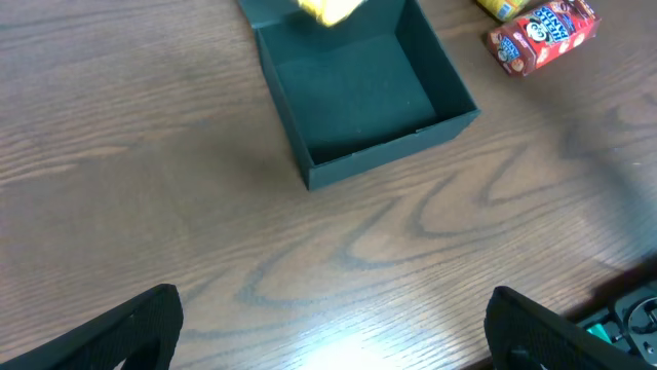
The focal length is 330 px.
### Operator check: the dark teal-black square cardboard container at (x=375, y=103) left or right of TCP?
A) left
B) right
B) right

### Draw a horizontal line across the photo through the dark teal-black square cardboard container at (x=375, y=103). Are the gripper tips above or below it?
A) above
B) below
B) below

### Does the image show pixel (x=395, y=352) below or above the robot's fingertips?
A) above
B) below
B) below

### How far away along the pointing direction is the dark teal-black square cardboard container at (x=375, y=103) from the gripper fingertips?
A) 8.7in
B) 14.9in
B) 14.9in

